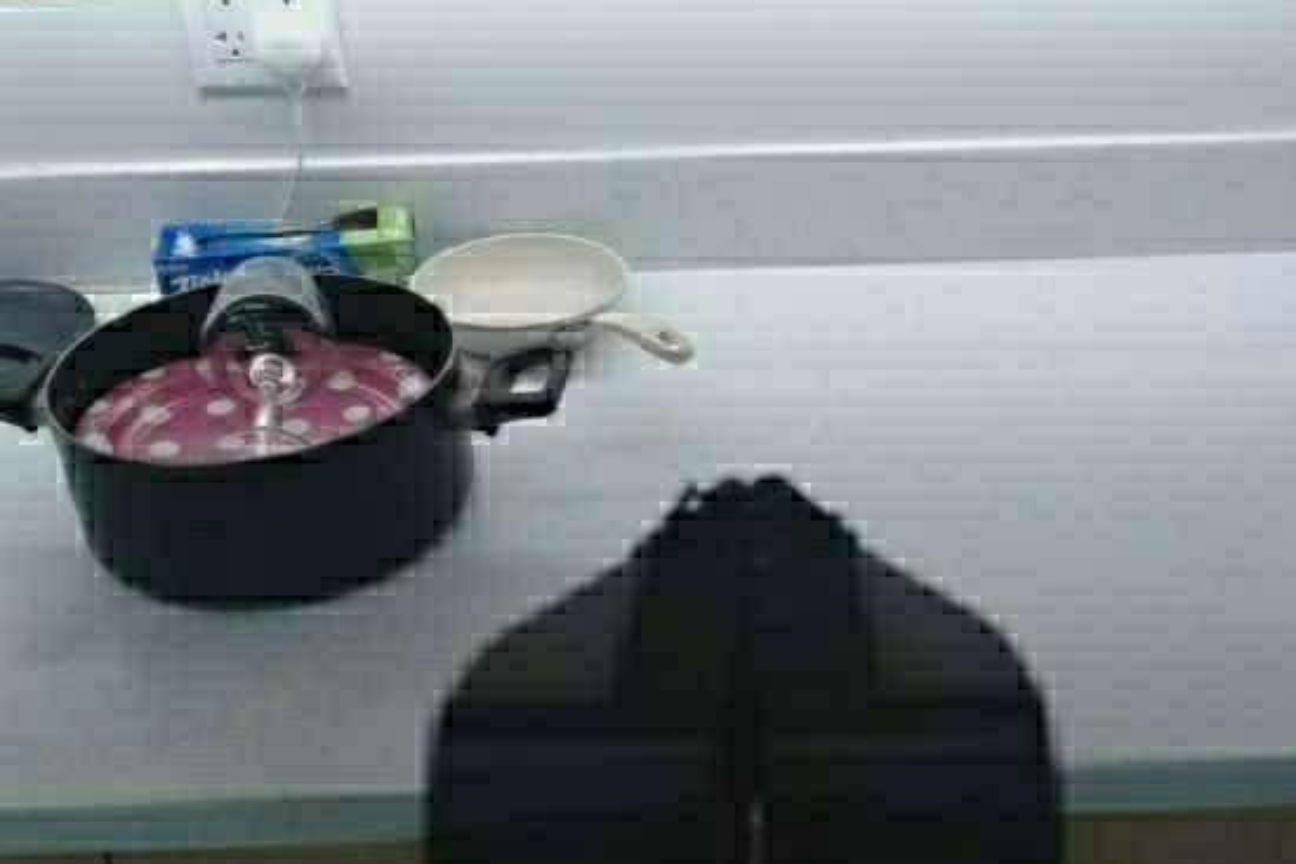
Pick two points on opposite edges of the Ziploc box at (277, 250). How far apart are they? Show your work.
Actual size: about 18.0 cm
Edges: (153, 258), (412, 242)
Apparent size = sqrt((412 - 153)^2 + (258 - 242)^2) = 259 px
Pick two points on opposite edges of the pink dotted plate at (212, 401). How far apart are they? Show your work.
Actual size: about 19.5 cm
Edges: (83, 418), (425, 375)
Apparent size = sqrt((425 - 83)^2 + (418 - 375)^2) = 345 px
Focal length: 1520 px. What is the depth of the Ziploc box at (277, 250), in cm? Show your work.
Distance from the camera = focal length * actual size / apparent size = 1520 * 18.0 / 259 = 105.6 cm
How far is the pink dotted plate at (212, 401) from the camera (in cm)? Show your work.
Distance from the camera = focal length * actual size / apparent size = 1520 * 19.5 / 345 = 85.9 cm
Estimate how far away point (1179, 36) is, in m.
1.150
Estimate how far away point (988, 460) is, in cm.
96.1
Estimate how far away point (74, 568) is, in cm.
87.6
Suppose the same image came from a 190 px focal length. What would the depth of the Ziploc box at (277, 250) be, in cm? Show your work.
Distance from the camera = focal length * actual size / apparent size = 190 * 18.0 / 259 = 13.2 cm
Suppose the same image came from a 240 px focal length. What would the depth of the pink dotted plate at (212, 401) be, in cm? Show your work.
Distance from the camera = focal length * actual size / apparent size = 240 * 19.5 / 345 = 13.6 cm
